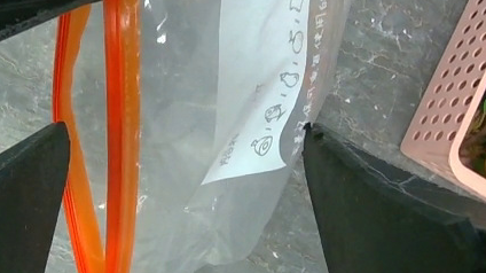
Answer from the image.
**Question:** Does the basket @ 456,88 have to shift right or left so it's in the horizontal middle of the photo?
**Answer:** Left.

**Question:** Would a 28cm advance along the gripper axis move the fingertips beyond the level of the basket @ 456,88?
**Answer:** Yes.

